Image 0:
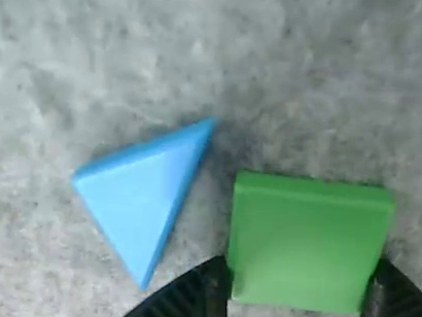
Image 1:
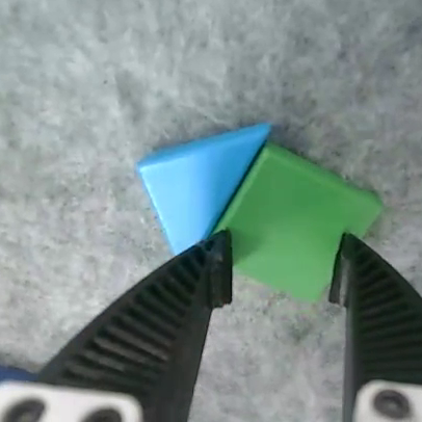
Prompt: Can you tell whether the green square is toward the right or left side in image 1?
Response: right

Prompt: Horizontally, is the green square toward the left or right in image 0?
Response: right

